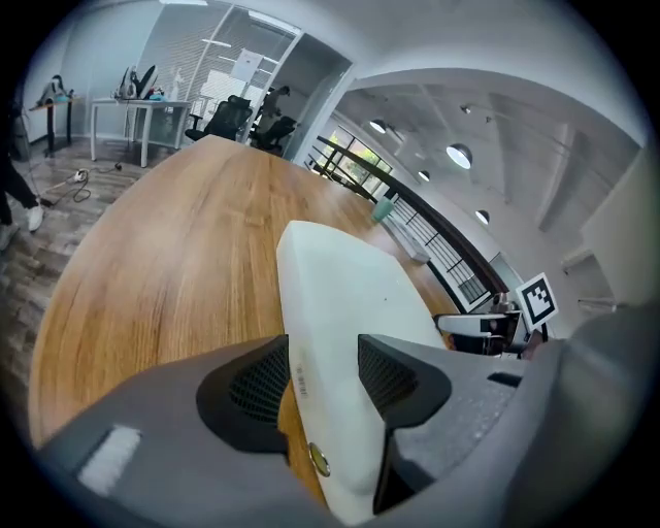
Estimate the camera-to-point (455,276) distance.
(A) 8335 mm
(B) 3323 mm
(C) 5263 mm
C
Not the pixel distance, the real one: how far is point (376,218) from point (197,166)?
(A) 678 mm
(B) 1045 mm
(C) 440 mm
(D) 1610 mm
A
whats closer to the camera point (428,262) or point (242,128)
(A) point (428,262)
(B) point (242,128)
A
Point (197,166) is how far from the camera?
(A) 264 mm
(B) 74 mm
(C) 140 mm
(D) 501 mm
A
